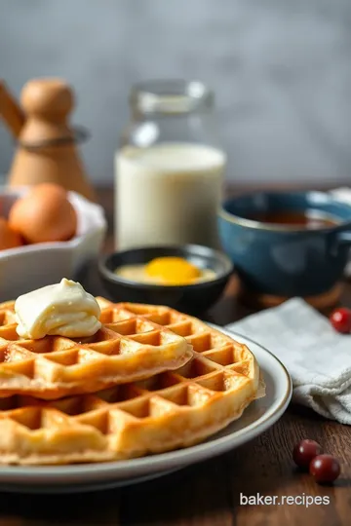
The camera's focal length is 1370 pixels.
Decide: the pat of butter or the glass jar of milk, larger in actual size.
[A] the glass jar of milk
[B] the pat of butter
=> A
Give an estimate of the overall length of the small dark bowl at pixel [168, 292].
[A] 18.3 cm
[B] 9.1 cm
[C] 6.4 cm
[D] 12.9 cm
=> B
From the camera's point of view, which is nearer: the brown egg at pixel [44, 214] or the pat of butter?
[A] the brown egg
[B] the pat of butter
=> B
Width across the red cranberry at pixel [305, 452], please.
=> 1.6 cm
